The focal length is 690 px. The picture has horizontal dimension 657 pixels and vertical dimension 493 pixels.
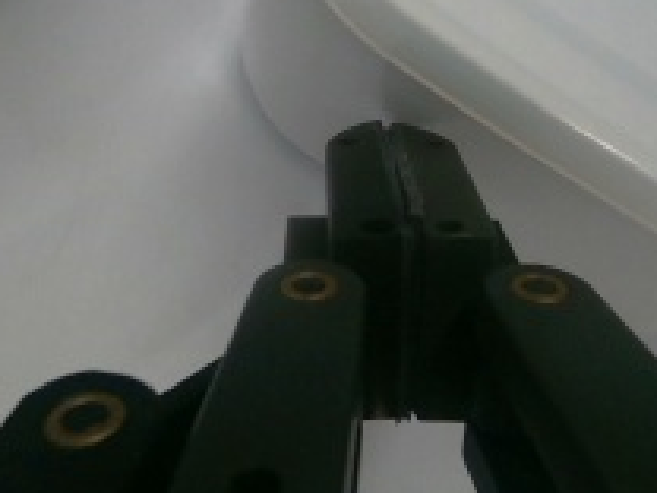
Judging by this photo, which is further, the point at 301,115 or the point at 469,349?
the point at 301,115

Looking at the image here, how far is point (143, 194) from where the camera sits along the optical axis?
131 millimetres

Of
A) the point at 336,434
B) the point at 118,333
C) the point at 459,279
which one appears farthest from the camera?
the point at 118,333

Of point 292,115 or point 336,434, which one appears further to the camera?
point 292,115

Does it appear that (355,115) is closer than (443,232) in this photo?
No

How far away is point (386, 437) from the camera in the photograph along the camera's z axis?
136mm

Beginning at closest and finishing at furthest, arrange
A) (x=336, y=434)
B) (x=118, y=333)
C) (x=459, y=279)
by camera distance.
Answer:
1. (x=336, y=434)
2. (x=459, y=279)
3. (x=118, y=333)

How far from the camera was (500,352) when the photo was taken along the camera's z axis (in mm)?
74

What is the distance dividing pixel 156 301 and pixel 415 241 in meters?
0.06

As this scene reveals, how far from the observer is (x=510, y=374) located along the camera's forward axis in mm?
71

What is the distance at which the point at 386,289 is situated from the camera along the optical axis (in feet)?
0.28

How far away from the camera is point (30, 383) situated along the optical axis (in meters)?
0.12

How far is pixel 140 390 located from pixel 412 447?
0.08 m

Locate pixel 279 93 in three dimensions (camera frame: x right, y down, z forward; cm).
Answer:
(-1.0, -3.2, 14.1)

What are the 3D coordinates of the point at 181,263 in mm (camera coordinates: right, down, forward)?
(-28, 3, 130)

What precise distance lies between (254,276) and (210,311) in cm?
1.1

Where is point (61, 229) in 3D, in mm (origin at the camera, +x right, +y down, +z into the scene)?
(-49, -3, 125)

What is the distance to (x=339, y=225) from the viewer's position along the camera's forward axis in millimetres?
88

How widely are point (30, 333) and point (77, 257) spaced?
1.5 centimetres

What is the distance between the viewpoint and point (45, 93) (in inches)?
5.08

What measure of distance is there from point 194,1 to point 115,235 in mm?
53

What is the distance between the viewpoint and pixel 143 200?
0.429 feet
